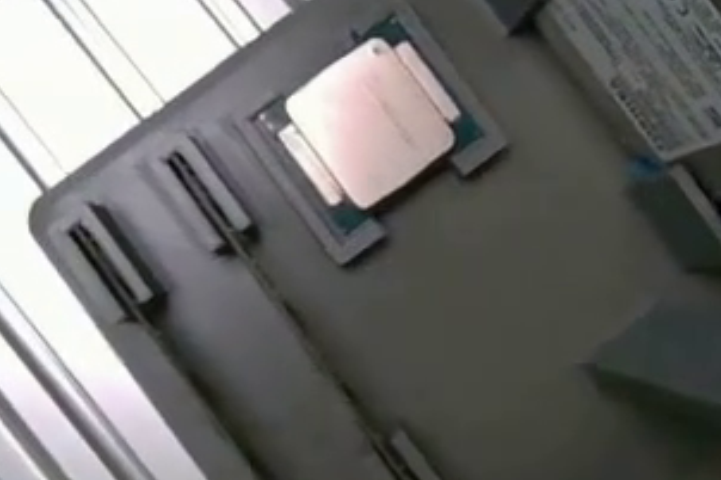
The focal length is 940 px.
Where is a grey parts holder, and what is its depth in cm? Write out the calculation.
Position in the image: (378, 366)
Opposite edges: (210, 474), (627, 167)
Apparent size = sqrt((627 - 210)^2 + (474 - 167)^2) = 518 px
Actual size ≈ 16.4 cm
Distance = focal length * actual size / apparent size = 940 * 16.4 / 518 = 29.8 cm
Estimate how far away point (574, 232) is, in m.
0.297
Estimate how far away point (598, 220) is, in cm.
29.7
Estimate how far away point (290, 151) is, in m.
0.288
